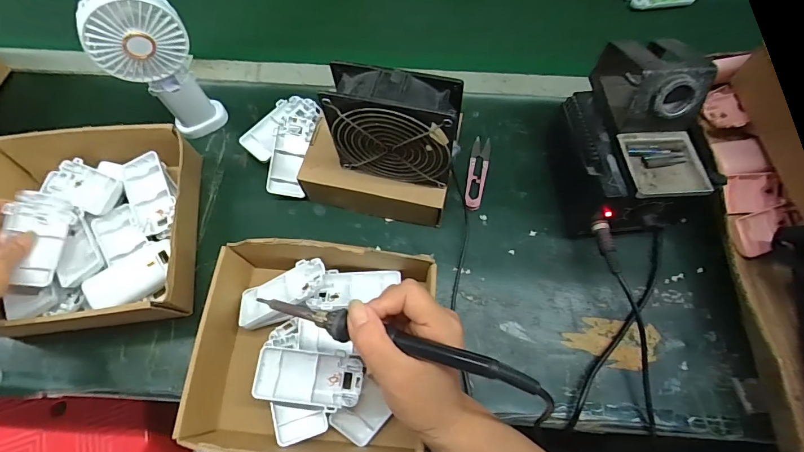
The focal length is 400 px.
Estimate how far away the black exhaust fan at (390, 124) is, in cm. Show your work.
Edges: (318, 98), (460, 123)
Physical size across the view ≈ 13.8 cm
Apparent size = √((460 − 318)² + (123 − 98)²) = 144 px
Depth = focal length × physical size / apparent size = 400 × 13.8 / 144 = 38.3 cm
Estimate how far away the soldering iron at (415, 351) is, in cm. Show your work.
Edges: (255, 298), (544, 420)
Physical size across the view ≈ 21.6 cm
Apparent size = √((544 − 255)² + (420 − 298)²) = 314 px
Depth = focal length × physical size / apparent size = 400 × 21.6 / 314 = 27.5 cm
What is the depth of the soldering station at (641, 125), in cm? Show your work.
Edges: (633, 40), (633, 231)
Physical size across the view ≈ 20.2 cm
Apparent size = 231 − 40 = 191 px
Depth = focal length × physical size / apparent size = 400 × 20.2 / 191 = 42.3 cm
